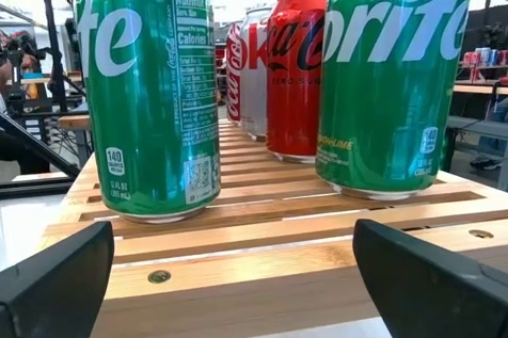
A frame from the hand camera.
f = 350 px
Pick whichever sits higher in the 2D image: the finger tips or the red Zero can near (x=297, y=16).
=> the red Zero can near (x=297, y=16)
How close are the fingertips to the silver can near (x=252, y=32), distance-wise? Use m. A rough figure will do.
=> 0.27 m
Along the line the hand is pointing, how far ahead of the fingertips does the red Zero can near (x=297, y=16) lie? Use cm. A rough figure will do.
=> 17 cm
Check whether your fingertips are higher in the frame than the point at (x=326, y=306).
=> yes
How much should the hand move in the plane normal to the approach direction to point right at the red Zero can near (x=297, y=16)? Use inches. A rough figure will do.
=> 2 in right, 3 in up
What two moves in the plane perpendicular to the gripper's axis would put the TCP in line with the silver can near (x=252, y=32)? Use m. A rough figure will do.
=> 0.03 m right, 0.08 m up
